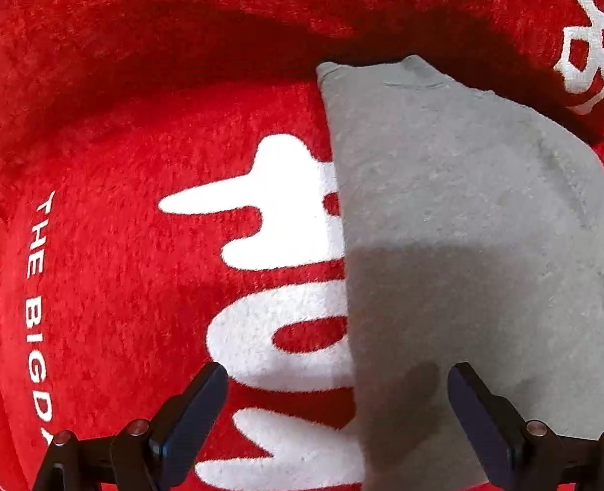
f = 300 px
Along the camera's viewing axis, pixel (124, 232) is 211mm out.
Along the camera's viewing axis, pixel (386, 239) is 149mm out.
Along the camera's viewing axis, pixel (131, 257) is 203mm out.
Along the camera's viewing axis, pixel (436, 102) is 183mm out.
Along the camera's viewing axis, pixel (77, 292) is 199mm out.
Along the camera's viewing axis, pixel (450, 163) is 162mm out.
